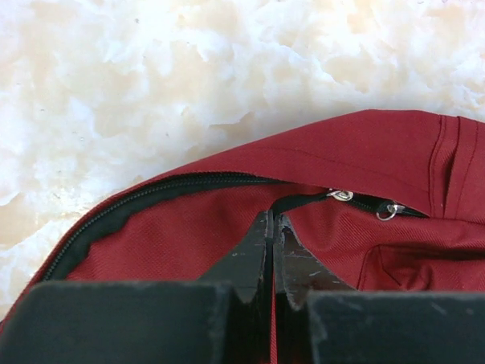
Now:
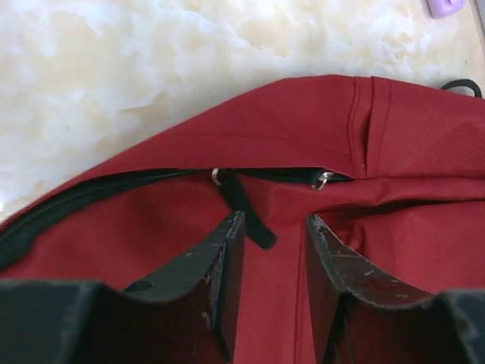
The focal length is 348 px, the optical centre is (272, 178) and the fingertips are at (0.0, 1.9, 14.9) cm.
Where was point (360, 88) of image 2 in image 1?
[446, 126]
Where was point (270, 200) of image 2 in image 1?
[336, 223]
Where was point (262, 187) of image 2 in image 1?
[329, 208]
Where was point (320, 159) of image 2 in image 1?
[397, 191]
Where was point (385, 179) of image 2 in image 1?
[463, 223]
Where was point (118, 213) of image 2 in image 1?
[198, 209]
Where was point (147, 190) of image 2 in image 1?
[225, 192]
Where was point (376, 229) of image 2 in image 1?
[446, 274]
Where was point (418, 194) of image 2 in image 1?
out of view
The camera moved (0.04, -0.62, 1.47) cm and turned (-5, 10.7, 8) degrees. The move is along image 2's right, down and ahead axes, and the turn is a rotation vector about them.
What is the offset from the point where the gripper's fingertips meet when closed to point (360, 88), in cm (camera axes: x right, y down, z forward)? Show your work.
In image 1: (446, 126)
Lens distortion: small
Corrected for the turn = (446, 126) rotated by (5, -10.7, -8) degrees = (363, 81)
Disparity in y = 81 - 88 = -7 px, too small to triangulate
Depth by eye ≈ 19.5 cm
Right of the camera = (x - centre x) * depth / focal length = (360 - 272) * 19.5 / 348 = 4.9 cm
Down from the camera = (y - centre y) * depth / focal length = (88 - 178) * 19.5 / 348 = -5.0 cm
Offset = (right, down, depth) - fingertips = (4.9, -5.0, 19.5) - (0.0, 1.9, 14.9) = (4.9, -6.9, 4.6) cm
Between the fingers? no
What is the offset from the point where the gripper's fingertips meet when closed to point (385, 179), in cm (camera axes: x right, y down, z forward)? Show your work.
In image 1: (463, 223)
Lens distortion: too large to triangulate
Depth by eye ≈ 20.5 cm
Right of the camera = (x - centre x) * depth / focal length = (385 - 272) * 20.5 / 348 = 6.7 cm
Down from the camera = (y - centre y) * depth / focal length = (179 - 178) * 20.5 / 348 = 0.1 cm
Offset = (right, down, depth) - fingertips = (6.7, 0.1, 20.5) - (0.0, 1.9, 14.9) = (6.7, -1.8, 5.6) cm
Between the fingers? no
